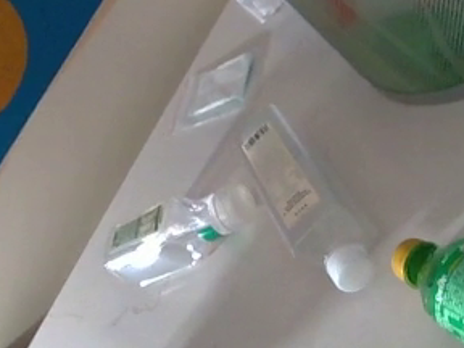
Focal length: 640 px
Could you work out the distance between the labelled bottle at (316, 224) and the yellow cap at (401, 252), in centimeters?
6.6 centimeters.
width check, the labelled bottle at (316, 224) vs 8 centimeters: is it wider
No.
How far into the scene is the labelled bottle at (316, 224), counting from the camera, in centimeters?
45.2 centimeters.
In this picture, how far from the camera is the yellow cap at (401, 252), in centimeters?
41.6 centimeters.
